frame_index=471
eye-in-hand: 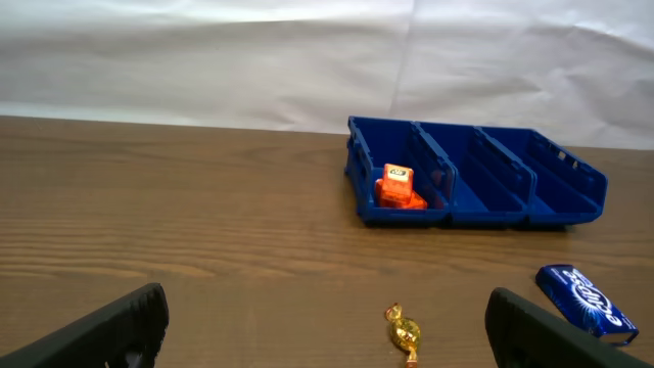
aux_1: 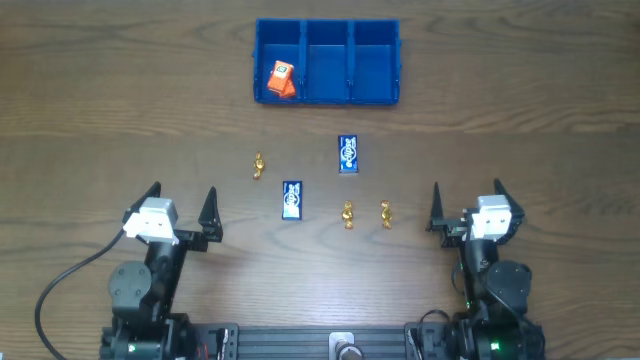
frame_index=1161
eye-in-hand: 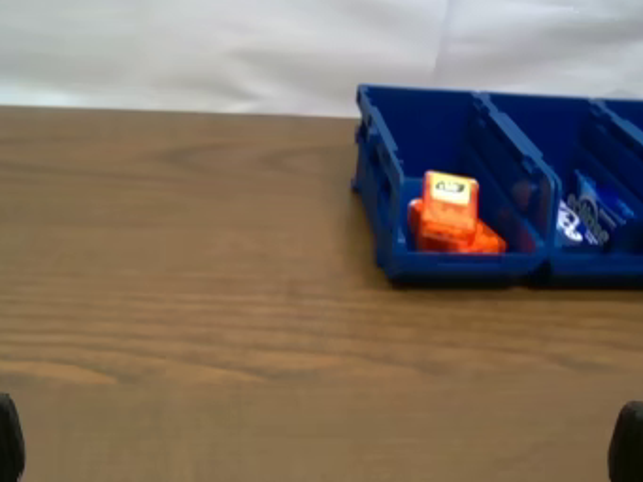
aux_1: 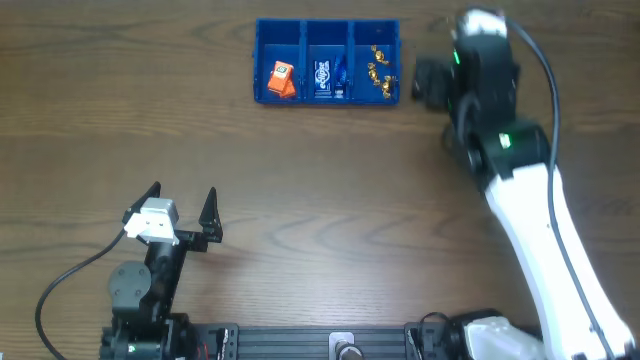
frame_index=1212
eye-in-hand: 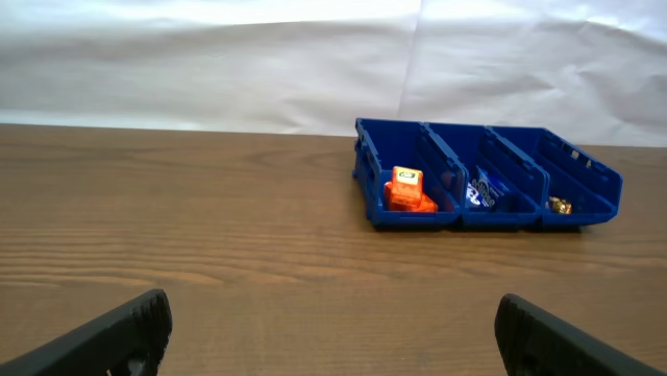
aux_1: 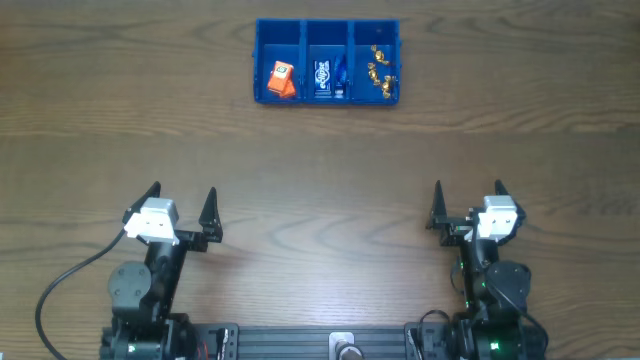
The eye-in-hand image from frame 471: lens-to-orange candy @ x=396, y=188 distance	39.4 cm.
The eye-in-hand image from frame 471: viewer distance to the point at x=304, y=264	33.5 cm.
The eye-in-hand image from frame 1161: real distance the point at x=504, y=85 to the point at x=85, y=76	41.1 cm.
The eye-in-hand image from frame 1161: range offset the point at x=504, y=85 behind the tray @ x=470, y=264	23.5 cm.
